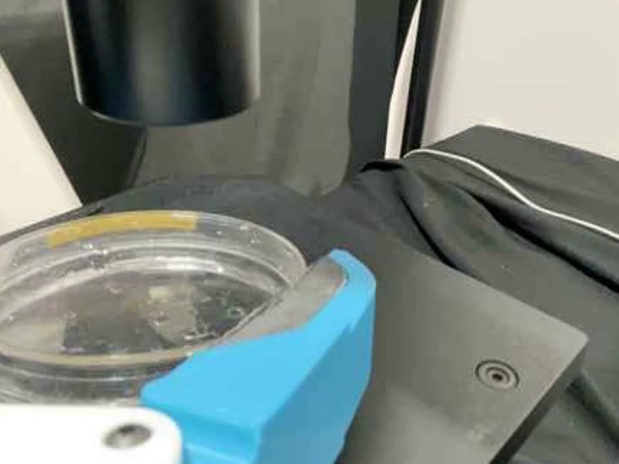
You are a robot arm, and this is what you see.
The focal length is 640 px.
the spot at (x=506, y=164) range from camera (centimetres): 78.5
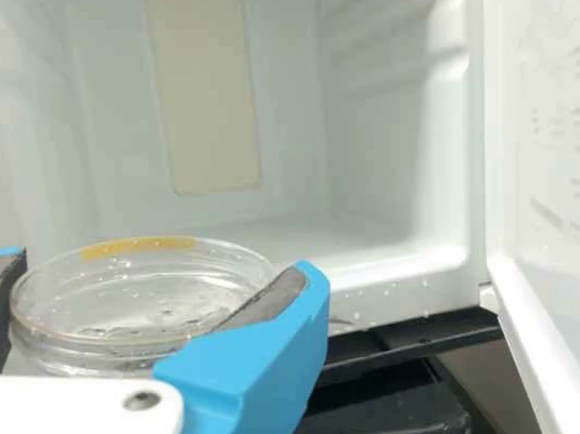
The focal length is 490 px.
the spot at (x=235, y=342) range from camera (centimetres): 8.3
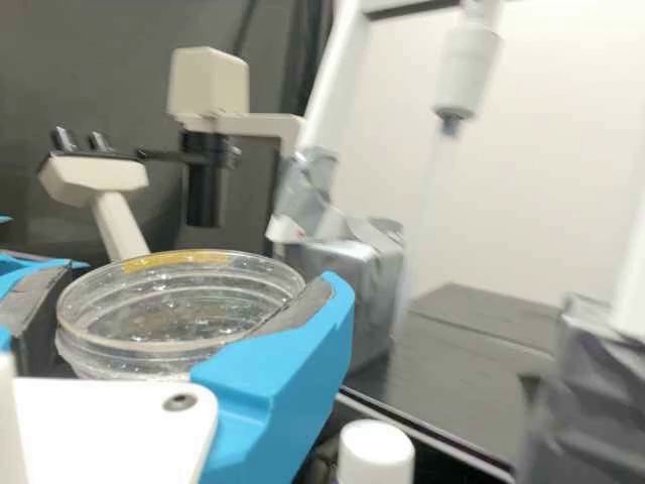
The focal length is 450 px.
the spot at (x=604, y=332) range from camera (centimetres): 24.7
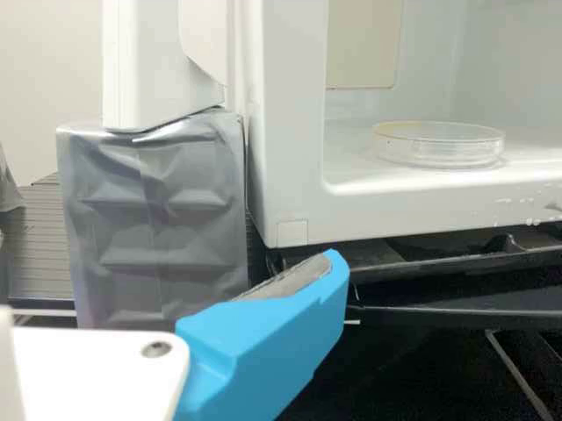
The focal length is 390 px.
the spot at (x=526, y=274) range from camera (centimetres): 25.0
